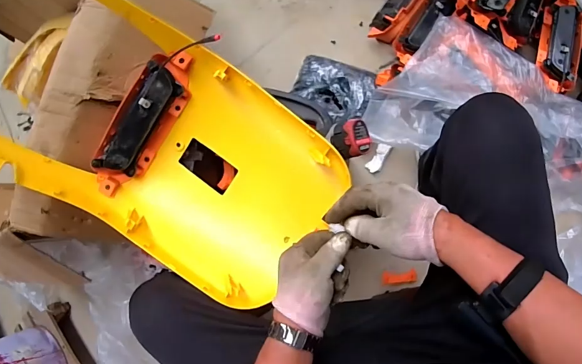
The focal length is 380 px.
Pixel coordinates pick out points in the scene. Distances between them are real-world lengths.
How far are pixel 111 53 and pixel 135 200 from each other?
26.3cm

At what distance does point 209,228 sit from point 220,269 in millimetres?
69

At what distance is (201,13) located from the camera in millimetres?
662

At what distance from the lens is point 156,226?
1.954 ft

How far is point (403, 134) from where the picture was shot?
781mm

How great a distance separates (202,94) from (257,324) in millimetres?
368

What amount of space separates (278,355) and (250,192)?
0.28 m

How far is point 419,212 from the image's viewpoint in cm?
35.5

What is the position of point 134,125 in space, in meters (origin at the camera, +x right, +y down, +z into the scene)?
(-0.249, -0.097, 0.573)

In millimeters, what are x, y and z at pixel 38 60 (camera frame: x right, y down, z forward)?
(-740, -389, 913)

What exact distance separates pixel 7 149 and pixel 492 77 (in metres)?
0.89

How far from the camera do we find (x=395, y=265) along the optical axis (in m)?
0.82

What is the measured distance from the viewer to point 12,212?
0.54 metres

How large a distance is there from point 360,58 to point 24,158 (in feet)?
2.42

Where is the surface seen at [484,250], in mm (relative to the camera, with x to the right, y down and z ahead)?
(184, 61, 327)

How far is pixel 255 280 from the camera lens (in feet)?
1.82

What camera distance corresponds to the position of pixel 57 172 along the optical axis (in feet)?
1.80

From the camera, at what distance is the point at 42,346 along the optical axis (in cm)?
101.0
